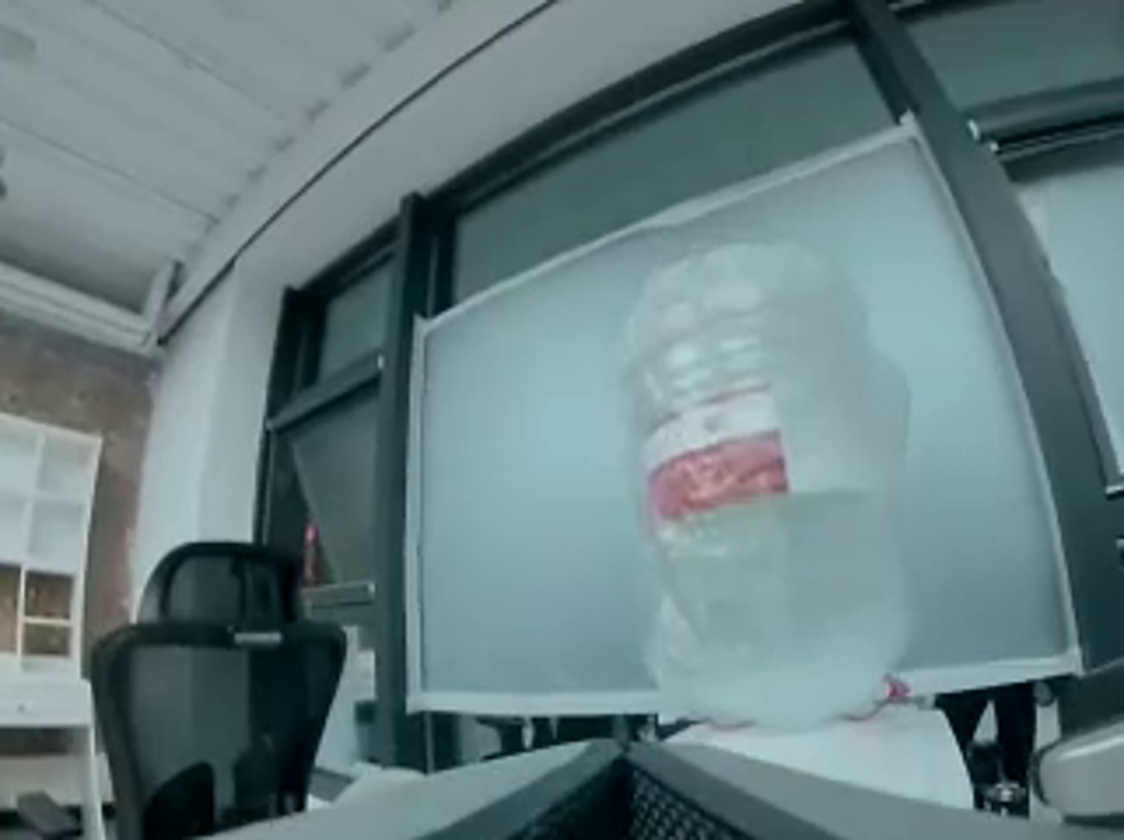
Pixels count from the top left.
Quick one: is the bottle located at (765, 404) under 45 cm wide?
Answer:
Yep.
